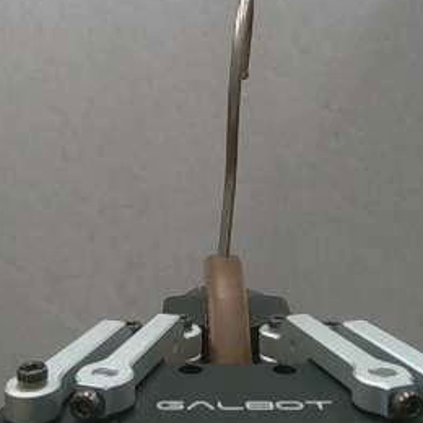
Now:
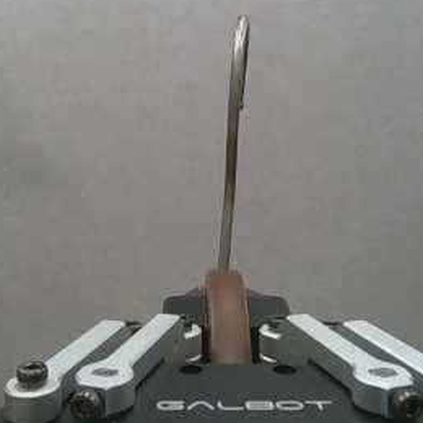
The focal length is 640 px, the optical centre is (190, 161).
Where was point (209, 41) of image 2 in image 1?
[71, 16]
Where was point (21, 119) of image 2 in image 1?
out of view
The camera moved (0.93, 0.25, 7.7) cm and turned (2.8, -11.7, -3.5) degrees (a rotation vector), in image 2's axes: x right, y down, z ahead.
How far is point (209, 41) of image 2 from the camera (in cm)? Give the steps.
Match in image 1: (71, 16)
Lens distortion: small
With the camera's turn undone = (71, 16) rotated by (-2.8, 11.7, 3.5) degrees = (211, 48)
Parallax in y = 48 - 41 = 7 px, too small to triangulate
Estimated depth ~ 168.5 cm
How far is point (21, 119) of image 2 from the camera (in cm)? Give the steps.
Match in image 1: out of view, so can't triangulate
Estimated depth ~ 167.0 cm
